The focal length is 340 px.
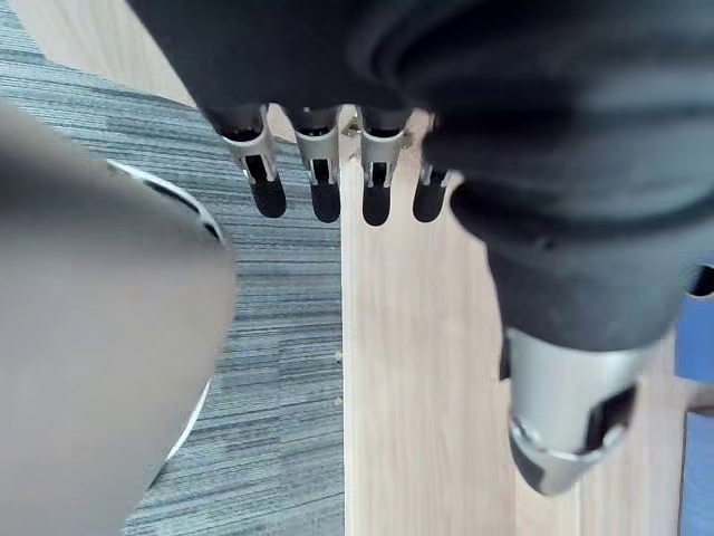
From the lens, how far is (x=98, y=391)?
0.076 meters

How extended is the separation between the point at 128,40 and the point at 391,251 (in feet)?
1.424

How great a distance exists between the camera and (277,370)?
58.8 centimetres

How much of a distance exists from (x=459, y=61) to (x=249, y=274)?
574 millimetres

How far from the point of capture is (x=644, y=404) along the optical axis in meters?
0.227

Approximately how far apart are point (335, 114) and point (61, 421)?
0.365 ft

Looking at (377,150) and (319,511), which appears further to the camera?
(319,511)

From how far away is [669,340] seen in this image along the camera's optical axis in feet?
0.791

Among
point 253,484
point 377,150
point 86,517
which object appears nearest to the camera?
point 86,517

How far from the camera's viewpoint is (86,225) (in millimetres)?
71

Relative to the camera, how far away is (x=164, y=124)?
0.527 meters

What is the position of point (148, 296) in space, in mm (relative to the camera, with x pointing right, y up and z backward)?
(-57, -5, -88)

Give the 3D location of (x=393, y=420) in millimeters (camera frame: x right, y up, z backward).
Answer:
(45, -249, -588)

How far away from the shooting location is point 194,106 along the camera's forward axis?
1.661 ft

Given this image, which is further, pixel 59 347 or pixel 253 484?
pixel 253 484

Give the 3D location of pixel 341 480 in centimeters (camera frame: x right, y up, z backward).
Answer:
(-4.7, -37.8, -63.0)

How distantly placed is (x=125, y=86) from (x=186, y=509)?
65.8cm

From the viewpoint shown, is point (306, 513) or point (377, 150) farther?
point (306, 513)

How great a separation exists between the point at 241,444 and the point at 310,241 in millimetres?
364

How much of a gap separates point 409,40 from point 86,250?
74mm

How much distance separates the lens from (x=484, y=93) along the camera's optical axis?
0.041 meters

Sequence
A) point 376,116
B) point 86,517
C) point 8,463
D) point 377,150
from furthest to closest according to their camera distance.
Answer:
point 377,150 → point 376,116 → point 86,517 → point 8,463

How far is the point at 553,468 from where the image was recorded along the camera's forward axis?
0.061 meters
